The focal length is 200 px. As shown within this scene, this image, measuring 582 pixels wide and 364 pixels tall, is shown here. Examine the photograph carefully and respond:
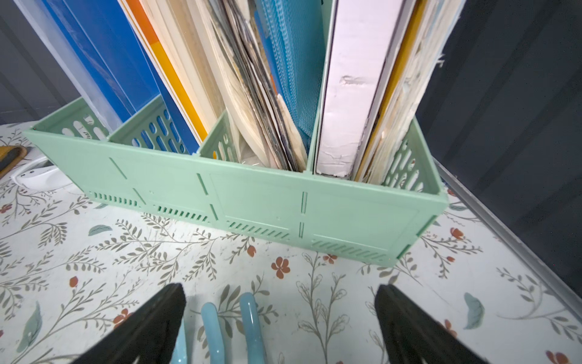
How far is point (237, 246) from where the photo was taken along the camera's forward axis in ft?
0.659

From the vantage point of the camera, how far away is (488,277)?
177mm

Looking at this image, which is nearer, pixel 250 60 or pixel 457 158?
pixel 250 60

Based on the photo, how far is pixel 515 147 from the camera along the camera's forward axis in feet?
0.762

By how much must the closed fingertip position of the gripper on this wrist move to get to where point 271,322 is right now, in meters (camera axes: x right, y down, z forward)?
(-0.009, 0.054, 0.064)

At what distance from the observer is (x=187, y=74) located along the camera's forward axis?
6.93 inches

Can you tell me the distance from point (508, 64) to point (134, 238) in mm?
436

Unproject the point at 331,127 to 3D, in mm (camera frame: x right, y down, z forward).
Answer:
(48, -47, 199)

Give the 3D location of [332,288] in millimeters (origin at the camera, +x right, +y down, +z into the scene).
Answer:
(43, 88, 175)

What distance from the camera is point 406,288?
0.569 feet

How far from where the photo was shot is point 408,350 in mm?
79

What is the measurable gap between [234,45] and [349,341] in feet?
0.680

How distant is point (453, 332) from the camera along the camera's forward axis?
15.3 cm

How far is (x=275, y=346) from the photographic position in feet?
0.490

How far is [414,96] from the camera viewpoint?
156mm

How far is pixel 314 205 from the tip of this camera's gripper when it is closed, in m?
0.068

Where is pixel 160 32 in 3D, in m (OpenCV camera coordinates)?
(-0.094, -0.105, 0.157)

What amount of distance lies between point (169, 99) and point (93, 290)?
18.0 cm

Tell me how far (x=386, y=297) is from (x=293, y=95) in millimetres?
158

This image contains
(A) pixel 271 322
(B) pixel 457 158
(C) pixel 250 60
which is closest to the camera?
(C) pixel 250 60

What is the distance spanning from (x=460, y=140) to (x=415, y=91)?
0.204 m

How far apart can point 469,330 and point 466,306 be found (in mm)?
16

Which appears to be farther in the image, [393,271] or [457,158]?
[457,158]

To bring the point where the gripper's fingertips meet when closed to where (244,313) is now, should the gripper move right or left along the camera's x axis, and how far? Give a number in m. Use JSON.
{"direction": "left", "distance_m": 0.030}

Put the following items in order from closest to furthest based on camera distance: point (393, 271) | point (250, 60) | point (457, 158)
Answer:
point (250, 60) < point (393, 271) < point (457, 158)

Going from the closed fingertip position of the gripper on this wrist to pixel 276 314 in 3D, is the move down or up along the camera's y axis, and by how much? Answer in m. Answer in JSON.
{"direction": "down", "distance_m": 0.050}

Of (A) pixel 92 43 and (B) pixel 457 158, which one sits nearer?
(A) pixel 92 43
